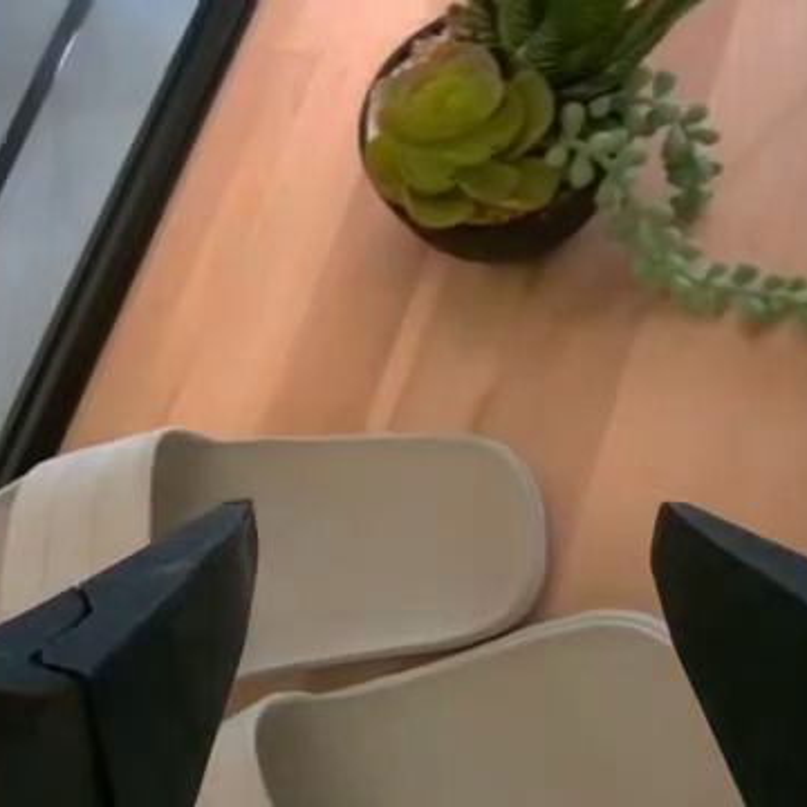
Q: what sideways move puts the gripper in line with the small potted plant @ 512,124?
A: I'd say 3.6 centimetres right.
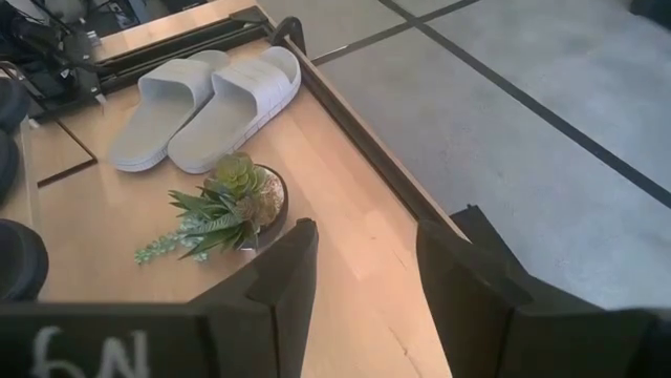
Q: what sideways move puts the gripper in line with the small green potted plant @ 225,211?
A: I'd say 11.8 centimetres left.
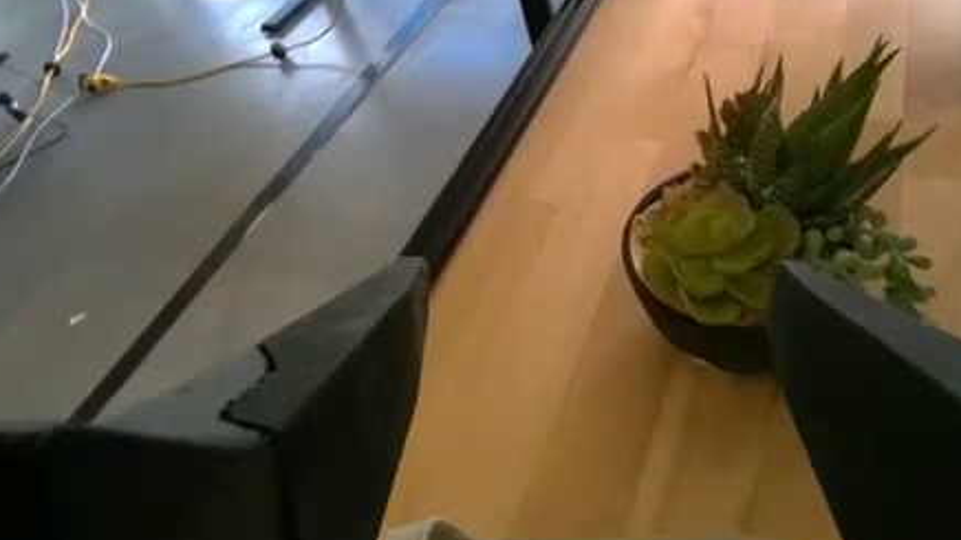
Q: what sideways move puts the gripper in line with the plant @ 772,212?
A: I'd say 8.8 centimetres right.
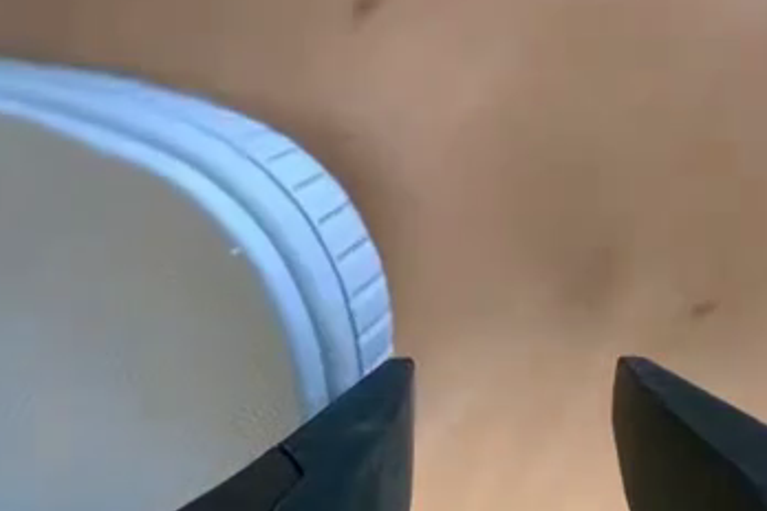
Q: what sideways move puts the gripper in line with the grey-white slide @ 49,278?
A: I'd say 8.1 centimetres left.
